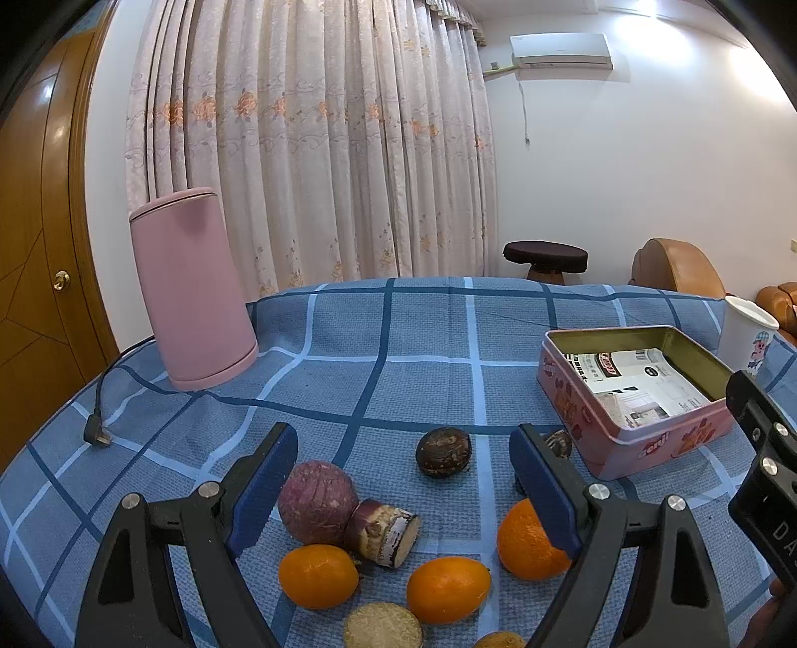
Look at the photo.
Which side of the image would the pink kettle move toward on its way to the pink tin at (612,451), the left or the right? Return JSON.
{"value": "right"}
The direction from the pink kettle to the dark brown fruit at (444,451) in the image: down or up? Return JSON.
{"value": "down"}
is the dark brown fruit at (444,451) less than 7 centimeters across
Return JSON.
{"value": true}
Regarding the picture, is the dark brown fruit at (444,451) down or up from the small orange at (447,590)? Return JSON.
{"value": "up"}
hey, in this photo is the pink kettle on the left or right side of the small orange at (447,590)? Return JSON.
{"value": "left"}
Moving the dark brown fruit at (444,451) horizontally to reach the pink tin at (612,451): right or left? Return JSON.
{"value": "right"}
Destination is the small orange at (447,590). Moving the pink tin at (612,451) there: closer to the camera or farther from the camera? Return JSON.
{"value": "closer"}
